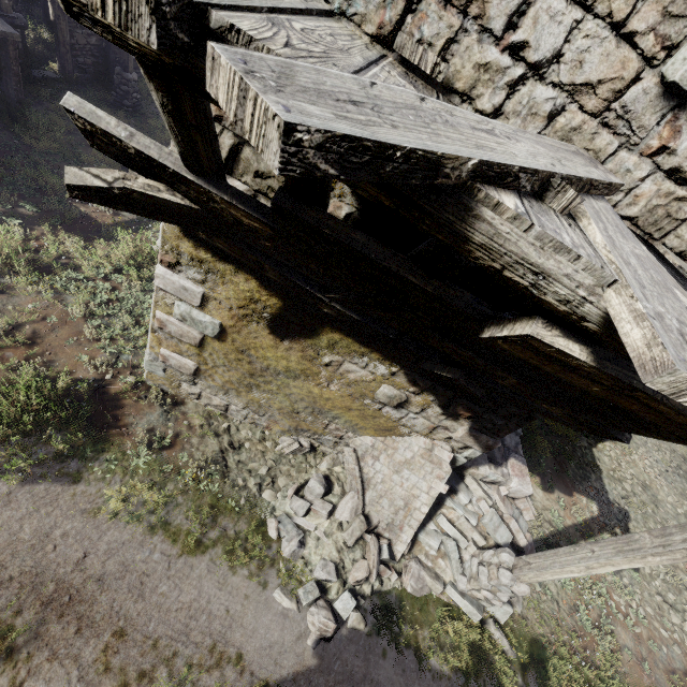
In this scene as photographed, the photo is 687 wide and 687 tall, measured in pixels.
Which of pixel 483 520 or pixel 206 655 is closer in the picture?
pixel 206 655

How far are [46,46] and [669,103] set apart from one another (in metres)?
19.9

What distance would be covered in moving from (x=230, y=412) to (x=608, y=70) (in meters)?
6.93

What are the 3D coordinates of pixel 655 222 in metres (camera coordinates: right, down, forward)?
(2.88, -1.12, 3.17)

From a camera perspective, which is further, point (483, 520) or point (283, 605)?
point (483, 520)

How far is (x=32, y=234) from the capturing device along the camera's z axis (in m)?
8.21

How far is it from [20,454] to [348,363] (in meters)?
5.11

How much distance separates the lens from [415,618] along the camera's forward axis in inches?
229

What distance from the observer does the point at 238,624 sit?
4.84 meters

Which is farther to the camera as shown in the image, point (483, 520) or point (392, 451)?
point (483, 520)

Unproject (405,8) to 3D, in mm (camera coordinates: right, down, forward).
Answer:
(458, -2489, 2549)

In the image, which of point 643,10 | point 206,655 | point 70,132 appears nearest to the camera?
point 643,10

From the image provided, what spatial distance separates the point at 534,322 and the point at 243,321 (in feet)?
13.2

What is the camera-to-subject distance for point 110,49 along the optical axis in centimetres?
1331

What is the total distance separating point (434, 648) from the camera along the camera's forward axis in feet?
18.4

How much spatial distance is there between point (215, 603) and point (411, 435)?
3881 millimetres

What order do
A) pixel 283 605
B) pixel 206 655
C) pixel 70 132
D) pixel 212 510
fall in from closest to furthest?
pixel 206 655 → pixel 283 605 → pixel 212 510 → pixel 70 132

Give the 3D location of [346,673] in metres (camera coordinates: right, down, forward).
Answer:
(0.04, 4.77, 4.96)

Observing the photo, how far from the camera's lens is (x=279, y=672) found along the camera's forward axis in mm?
4707

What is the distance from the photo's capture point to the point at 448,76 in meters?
2.76

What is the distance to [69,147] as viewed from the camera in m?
10.6

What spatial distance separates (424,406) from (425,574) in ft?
10.6

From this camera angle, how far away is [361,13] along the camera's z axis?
8.57ft
